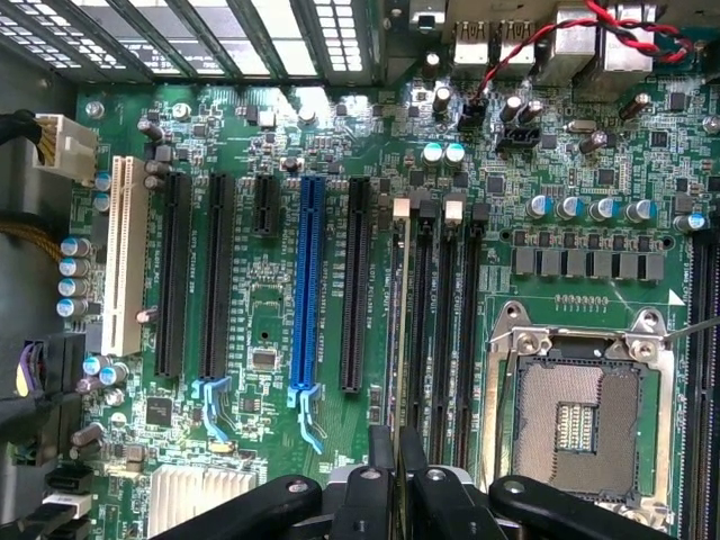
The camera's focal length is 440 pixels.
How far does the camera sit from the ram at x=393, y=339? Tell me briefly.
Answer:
Estimated at 192 mm.
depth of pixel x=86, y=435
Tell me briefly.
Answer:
Somewhere near 194 mm.
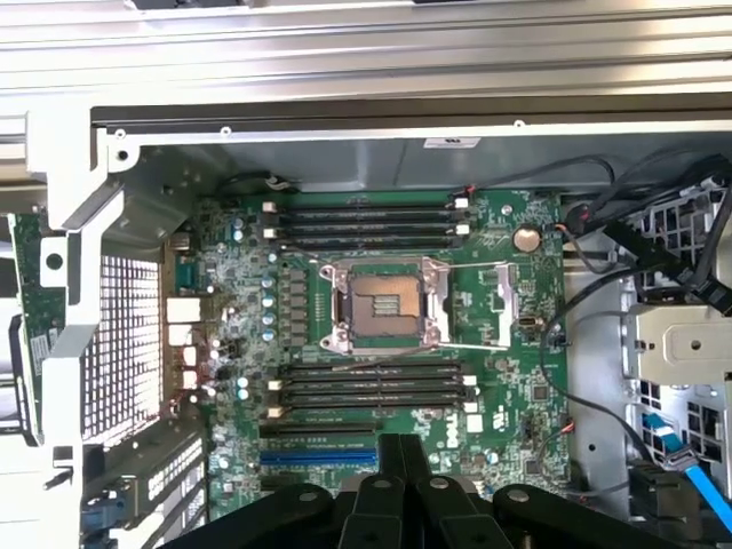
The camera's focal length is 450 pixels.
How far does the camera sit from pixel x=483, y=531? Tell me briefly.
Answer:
Estimated at 84 mm.
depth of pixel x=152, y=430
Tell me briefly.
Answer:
Somewhere near 307 mm.
